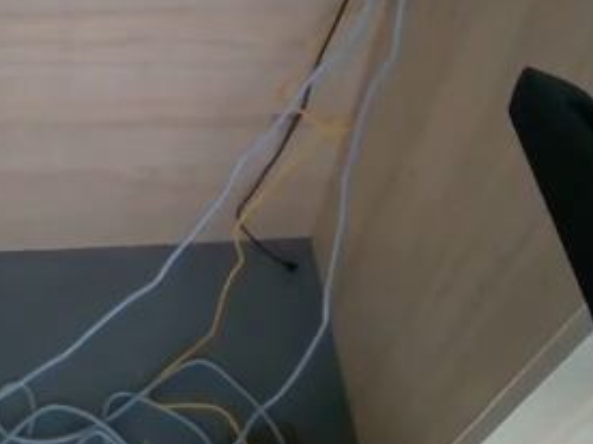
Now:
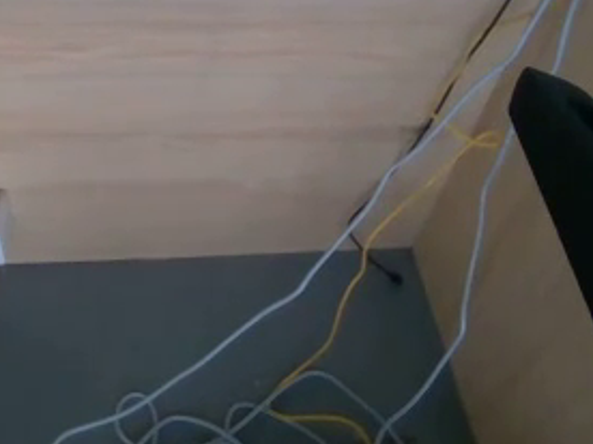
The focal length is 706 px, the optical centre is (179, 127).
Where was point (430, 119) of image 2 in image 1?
[300, 107]
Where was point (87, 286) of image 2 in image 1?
out of view
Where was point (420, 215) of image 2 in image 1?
[309, 205]
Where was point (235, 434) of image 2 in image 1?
[110, 422]
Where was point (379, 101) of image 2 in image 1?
[243, 89]
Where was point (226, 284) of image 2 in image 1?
[116, 273]
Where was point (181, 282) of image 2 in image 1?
[72, 271]
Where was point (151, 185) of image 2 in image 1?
[28, 174]
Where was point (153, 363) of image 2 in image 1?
[35, 350]
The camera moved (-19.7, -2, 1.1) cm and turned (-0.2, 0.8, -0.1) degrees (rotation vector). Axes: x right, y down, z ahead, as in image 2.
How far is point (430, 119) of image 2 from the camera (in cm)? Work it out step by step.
In image 1: (300, 107)
Lens distortion: small
Without the rotation = (300, 107) rotated by (0.2, -0.8, 0.1) degrees = (290, 105)
Disparity in x = 290 − 430 = -140 px
Pixels from centre = 290 − 179 = 111 px
Depth = (focal length × move right − pixels from centre × move ahead) / disparity = (706 × (-19.7) − 111 × 1.1) / (-140) = (-13908.2 − 122.1) / (-140) = -14030.3 / (-140) = 100.2 cm
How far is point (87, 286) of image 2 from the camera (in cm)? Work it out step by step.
In image 1: out of view, so can't triangulate
Depth by eye ≈ 114.2 cm
